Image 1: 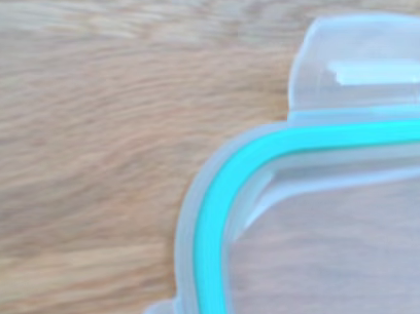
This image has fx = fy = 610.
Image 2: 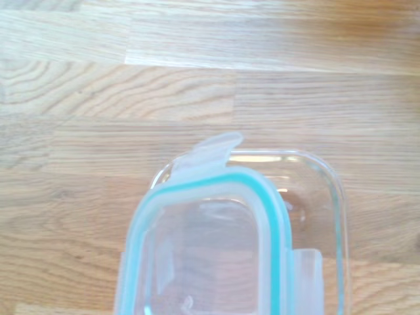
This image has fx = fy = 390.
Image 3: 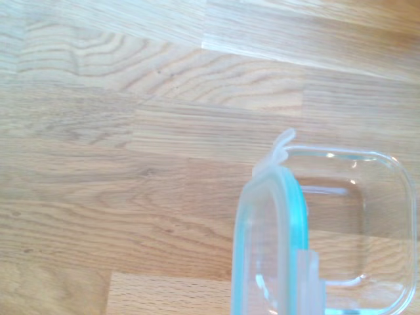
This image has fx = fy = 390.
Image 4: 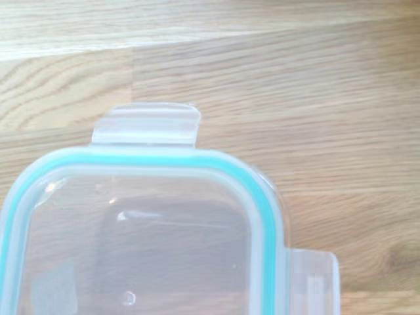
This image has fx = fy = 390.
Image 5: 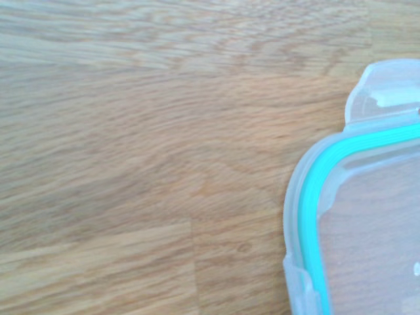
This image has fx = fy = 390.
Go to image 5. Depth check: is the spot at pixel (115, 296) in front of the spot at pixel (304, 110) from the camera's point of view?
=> yep
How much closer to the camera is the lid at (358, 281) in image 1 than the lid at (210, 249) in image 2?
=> 0.124 m
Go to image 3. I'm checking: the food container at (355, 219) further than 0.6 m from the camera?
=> nope
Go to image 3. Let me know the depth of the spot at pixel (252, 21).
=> 0.371 m
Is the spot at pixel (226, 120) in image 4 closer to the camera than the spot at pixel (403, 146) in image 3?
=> yep
